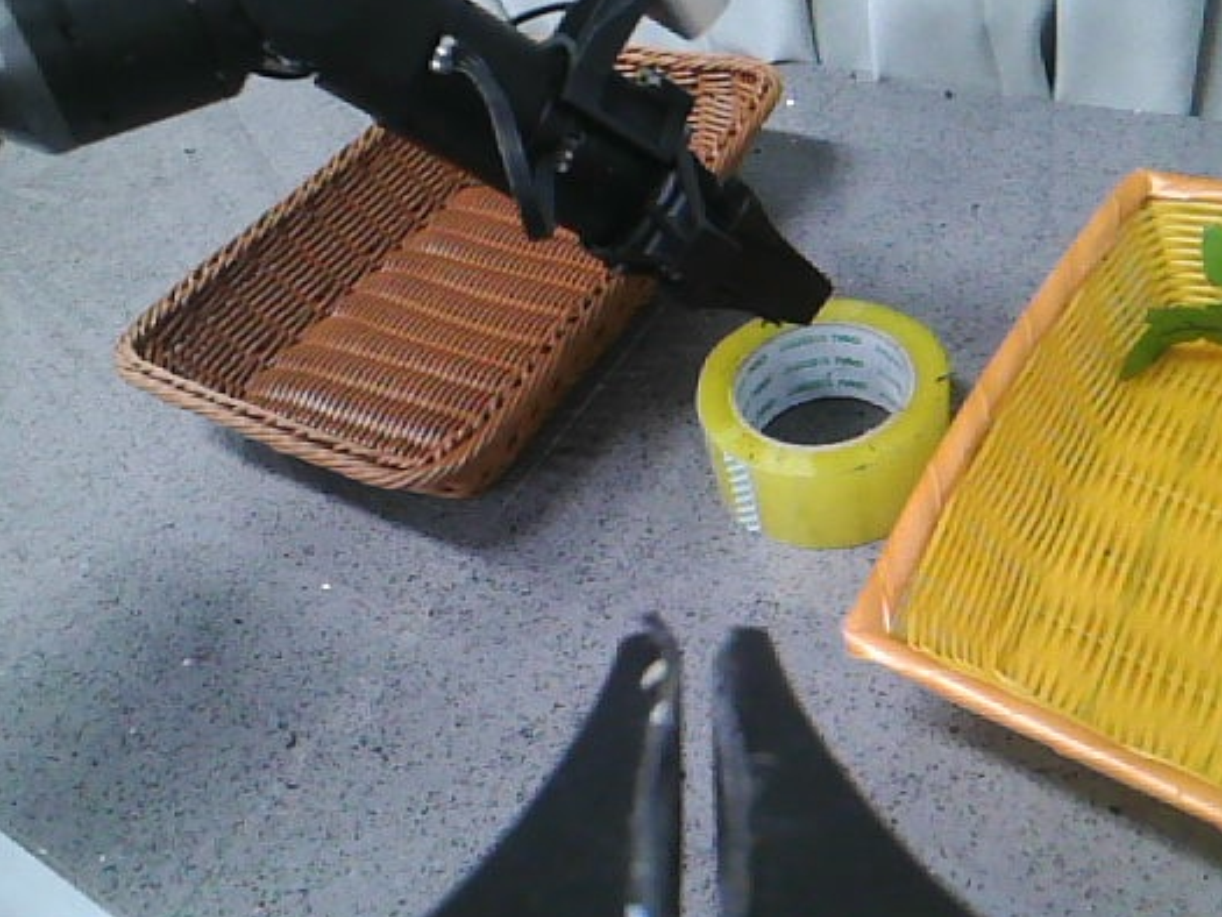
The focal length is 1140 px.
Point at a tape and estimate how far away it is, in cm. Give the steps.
Location: (815, 496)
Edges: (711, 460), (948, 393)
Apparent span = √((948 - 711)² + (460 - 393)²) = 246 px
Actual span ≈ 10.5 cm
Distance from the camera = focal length · actual span / apparent span = 1140 · 10.5 / 246 = 48.7 cm
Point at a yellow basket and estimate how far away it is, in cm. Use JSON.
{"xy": [1151, 569], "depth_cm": 44.6}
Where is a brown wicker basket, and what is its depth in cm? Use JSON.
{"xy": [380, 333], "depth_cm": 65.4}
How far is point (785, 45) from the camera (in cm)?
78.2
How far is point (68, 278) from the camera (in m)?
0.791
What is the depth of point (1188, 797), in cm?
32.8
